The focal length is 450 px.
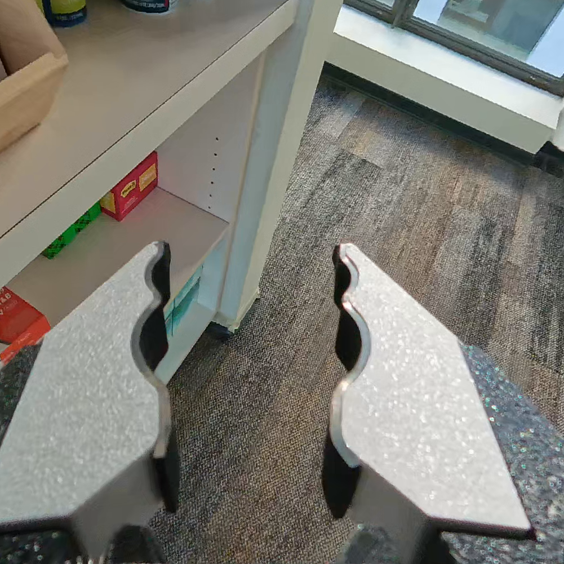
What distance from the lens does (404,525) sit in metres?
0.07

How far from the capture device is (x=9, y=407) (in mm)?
75

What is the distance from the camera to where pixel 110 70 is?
40.6 cm

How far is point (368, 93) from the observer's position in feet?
6.92

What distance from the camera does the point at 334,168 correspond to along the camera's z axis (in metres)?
1.76

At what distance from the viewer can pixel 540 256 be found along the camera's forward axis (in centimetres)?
172.6

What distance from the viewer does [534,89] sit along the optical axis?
6.695 feet

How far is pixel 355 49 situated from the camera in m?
1.98

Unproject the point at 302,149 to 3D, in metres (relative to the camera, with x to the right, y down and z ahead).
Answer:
(0.069, -0.511, 1.779)

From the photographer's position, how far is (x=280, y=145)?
761 mm

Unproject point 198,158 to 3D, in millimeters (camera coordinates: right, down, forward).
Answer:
(-152, -221, 807)
